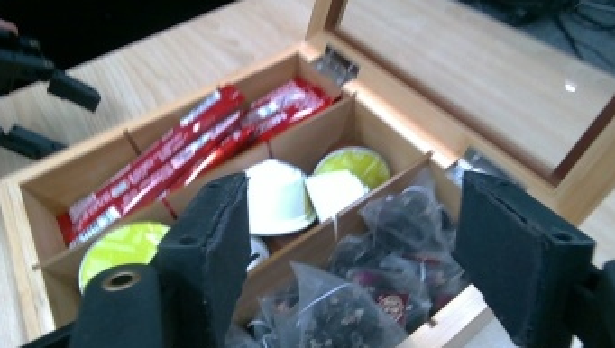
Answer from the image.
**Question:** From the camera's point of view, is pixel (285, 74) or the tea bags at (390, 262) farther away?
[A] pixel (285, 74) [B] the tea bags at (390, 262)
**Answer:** A

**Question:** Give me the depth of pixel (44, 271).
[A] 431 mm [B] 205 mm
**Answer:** B

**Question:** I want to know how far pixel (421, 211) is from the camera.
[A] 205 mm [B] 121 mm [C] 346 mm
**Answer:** A

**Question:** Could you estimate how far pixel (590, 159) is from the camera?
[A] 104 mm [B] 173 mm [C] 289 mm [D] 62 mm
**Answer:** B

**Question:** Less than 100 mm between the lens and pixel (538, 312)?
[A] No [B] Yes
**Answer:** B

